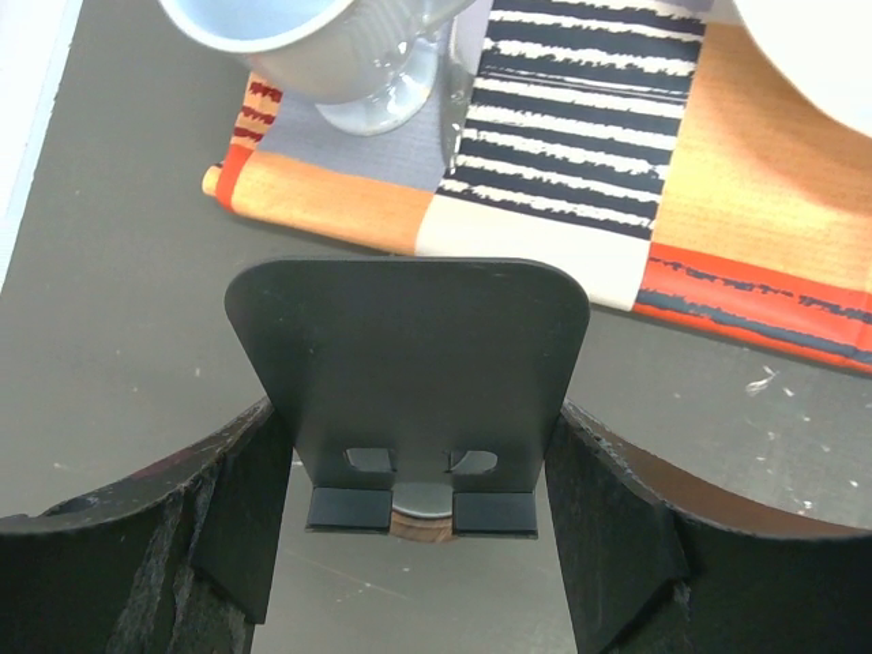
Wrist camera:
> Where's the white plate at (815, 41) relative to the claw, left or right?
Right
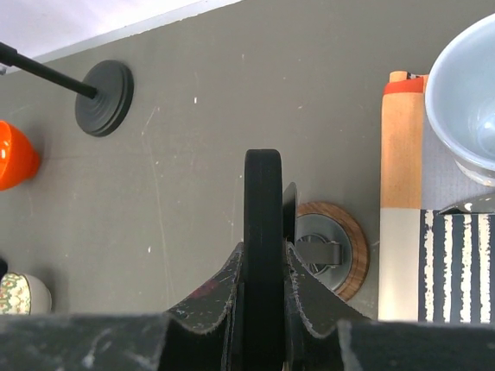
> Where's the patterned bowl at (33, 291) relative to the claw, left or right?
Left
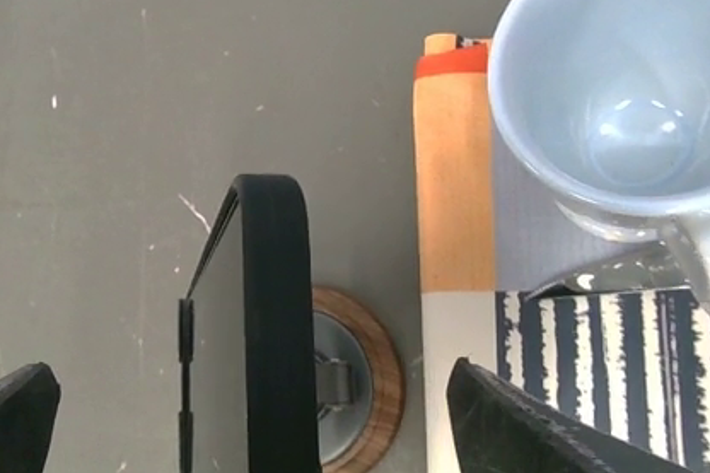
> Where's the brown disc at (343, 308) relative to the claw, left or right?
Right
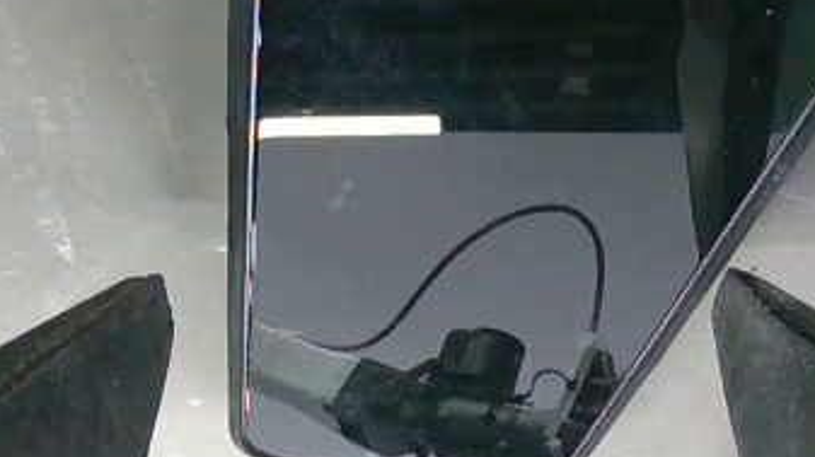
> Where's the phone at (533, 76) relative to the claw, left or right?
Right
